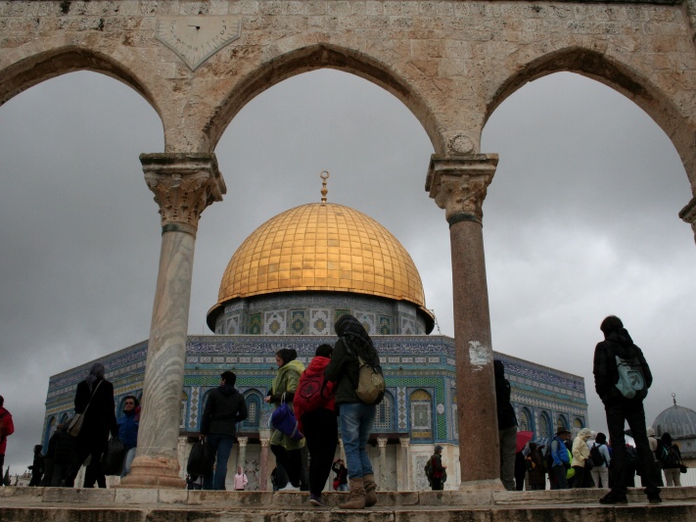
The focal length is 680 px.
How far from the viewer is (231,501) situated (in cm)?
487

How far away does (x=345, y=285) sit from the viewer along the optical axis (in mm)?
25736

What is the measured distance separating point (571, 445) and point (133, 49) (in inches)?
330

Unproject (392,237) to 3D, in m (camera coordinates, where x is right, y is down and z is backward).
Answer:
(1.91, -1.02, -29.32)

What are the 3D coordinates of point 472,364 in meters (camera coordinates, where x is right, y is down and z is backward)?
(1.17, 0.98, -6.35)

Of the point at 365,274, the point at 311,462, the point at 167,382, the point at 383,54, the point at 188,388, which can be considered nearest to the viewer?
the point at 311,462

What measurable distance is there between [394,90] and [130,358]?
1811cm

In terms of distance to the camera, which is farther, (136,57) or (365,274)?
(365,274)

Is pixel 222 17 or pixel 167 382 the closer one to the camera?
pixel 167 382

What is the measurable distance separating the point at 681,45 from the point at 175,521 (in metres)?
7.58

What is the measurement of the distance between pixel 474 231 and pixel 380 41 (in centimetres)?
256

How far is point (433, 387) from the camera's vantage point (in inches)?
862

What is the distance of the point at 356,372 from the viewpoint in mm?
4660

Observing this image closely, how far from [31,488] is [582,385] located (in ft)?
85.0

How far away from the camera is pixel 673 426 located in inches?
1658

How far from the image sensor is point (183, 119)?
24.6 feet

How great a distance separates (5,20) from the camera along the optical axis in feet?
26.3

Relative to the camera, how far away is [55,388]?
2632cm

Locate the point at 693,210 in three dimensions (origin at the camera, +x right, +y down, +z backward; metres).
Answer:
(3.92, -0.58, -7.66)

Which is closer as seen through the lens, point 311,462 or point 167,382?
point 311,462

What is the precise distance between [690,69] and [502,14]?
226 centimetres

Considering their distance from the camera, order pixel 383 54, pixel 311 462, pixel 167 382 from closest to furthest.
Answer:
1. pixel 311 462
2. pixel 167 382
3. pixel 383 54

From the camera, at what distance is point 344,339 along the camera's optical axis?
15.4 ft
